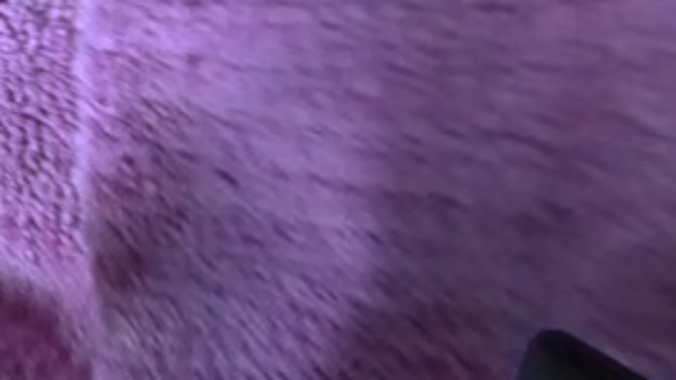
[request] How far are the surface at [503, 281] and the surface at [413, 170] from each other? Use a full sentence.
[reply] The distance of the surface at [503, 281] from the surface at [413, 170] is about 0.8in.
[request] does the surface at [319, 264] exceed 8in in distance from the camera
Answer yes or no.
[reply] No.
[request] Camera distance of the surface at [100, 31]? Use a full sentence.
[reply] Seen from the camera, the surface at [100, 31] lies at a depth of 4.1in.
